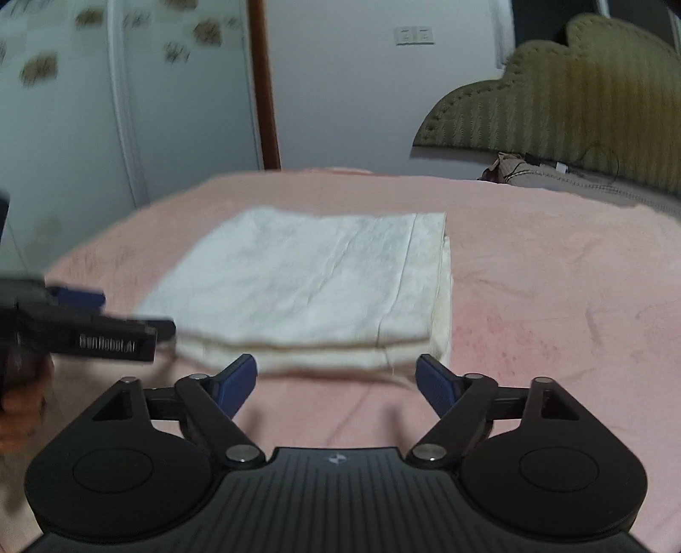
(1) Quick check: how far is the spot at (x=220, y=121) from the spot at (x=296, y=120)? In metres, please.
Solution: 0.424 metres
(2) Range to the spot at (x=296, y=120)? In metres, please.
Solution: 1.483 metres
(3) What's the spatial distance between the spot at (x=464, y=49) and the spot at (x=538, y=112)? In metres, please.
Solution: 0.428 metres
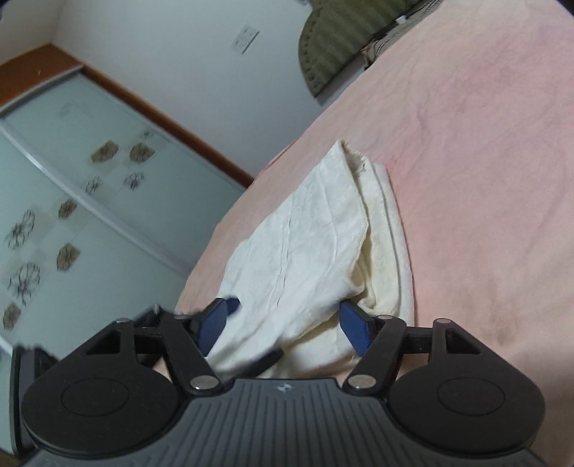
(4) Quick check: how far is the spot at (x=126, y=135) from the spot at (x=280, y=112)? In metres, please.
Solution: 1.009 metres
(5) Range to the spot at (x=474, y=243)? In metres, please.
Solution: 0.137 metres
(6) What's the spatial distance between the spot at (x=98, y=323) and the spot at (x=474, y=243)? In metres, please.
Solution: 1.191 metres
